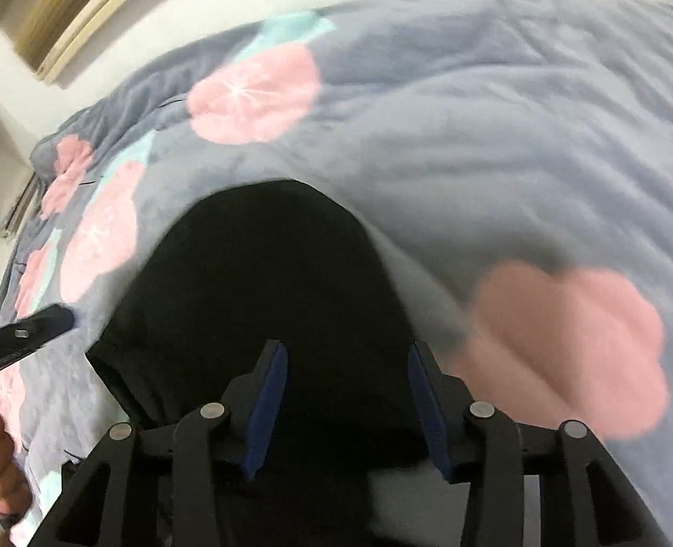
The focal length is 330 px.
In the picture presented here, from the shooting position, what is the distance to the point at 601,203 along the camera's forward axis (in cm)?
16.5

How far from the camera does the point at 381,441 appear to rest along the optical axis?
0.150 m

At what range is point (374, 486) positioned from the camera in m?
0.145

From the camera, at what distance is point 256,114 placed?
1.101 ft

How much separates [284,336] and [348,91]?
0.263 meters

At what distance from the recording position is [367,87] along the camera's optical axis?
29.7 centimetres

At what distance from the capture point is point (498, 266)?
184 millimetres

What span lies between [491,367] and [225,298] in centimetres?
15.6

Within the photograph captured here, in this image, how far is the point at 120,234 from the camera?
1.140ft

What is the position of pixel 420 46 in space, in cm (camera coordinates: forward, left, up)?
(27.1, -8.5, 23.5)

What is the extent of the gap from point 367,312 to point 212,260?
9.9 cm

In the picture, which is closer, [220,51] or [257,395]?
[257,395]

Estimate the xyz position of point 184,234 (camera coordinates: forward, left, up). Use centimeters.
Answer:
(20.6, 10.5, 2.6)

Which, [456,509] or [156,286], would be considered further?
[156,286]

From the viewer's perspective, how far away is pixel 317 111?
0.308 meters

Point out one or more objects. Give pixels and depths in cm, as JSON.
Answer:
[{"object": "grey blanket", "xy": [510, 166], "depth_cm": 20.3}]

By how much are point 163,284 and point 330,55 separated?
30.1cm

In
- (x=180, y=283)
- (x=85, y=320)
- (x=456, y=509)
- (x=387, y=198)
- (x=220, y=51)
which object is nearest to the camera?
(x=456, y=509)
